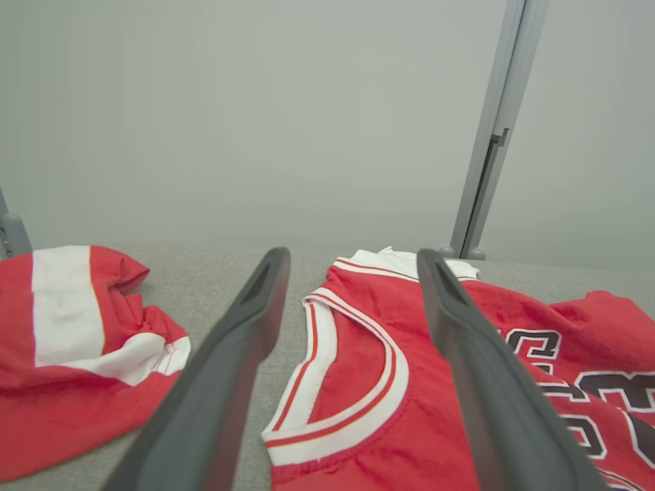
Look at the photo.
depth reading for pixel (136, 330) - 26cm.
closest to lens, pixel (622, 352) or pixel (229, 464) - Pixel (229, 464).
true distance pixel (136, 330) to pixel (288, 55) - 51cm.
